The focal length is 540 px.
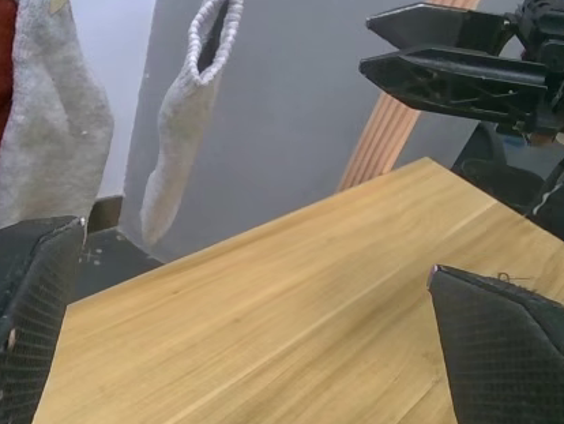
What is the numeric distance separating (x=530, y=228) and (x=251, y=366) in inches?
15.88

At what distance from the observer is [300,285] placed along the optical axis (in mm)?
409

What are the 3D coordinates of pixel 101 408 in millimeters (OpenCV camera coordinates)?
(-95, 104, 275)

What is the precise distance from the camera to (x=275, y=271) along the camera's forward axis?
1.356 feet

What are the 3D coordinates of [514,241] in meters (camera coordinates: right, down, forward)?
(0.231, 0.031, 0.574)

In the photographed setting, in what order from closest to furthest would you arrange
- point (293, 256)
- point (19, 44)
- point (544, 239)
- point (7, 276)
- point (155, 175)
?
1. point (7, 276)
2. point (19, 44)
3. point (155, 175)
4. point (293, 256)
5. point (544, 239)

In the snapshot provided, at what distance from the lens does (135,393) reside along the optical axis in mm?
288

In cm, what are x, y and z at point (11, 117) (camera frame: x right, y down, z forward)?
(-12.3, -4.3, 23.7)

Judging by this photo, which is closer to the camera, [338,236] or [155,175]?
[155,175]

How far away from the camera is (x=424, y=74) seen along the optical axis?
0.233 meters

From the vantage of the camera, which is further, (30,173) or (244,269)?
(244,269)

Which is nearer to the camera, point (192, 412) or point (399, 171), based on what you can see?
point (192, 412)

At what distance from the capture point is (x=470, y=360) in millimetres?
96

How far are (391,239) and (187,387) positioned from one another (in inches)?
10.35

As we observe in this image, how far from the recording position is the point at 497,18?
26.2cm

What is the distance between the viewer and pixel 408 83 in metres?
0.240

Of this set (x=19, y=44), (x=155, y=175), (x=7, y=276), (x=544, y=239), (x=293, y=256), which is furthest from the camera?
(x=544, y=239)

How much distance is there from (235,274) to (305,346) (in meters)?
0.076

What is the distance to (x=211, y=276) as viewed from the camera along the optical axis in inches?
15.39

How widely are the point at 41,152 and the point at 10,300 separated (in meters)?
0.211

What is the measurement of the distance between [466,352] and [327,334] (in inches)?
11.15

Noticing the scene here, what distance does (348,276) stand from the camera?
17.18 inches
